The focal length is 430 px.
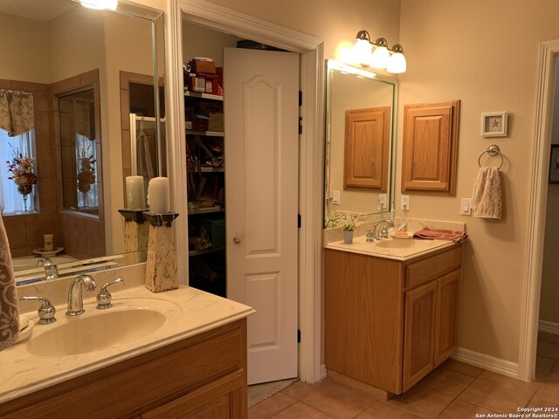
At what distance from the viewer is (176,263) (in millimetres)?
1946

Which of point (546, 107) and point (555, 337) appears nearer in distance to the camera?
point (546, 107)

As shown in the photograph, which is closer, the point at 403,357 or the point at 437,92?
the point at 403,357

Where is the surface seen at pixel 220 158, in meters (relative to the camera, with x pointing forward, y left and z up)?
(3.20, 0.44, 0.38)

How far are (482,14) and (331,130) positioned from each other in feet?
4.25

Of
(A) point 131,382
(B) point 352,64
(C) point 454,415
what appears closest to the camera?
(A) point 131,382

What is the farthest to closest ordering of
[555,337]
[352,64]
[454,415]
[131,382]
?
[555,337] → [352,64] → [454,415] → [131,382]

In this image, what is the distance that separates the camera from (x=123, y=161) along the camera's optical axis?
1844mm

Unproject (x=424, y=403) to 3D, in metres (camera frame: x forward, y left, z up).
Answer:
(2.57, -0.86, -1.16)

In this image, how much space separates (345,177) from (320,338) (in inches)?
43.0

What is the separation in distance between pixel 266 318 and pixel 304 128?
1.23m

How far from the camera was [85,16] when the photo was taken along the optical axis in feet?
5.56

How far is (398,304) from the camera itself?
247cm

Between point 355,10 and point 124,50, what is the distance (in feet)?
5.58

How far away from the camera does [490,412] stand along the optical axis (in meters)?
2.47

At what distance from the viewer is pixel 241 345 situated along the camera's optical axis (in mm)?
1631

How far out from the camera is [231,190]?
2.59m

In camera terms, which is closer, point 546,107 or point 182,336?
point 182,336

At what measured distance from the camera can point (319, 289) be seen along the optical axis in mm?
2773

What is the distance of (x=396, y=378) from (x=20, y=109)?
7.62 ft

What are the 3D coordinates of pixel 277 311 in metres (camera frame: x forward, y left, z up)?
(2.79, 0.01, -0.66)

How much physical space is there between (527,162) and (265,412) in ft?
7.35

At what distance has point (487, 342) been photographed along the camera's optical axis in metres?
3.01
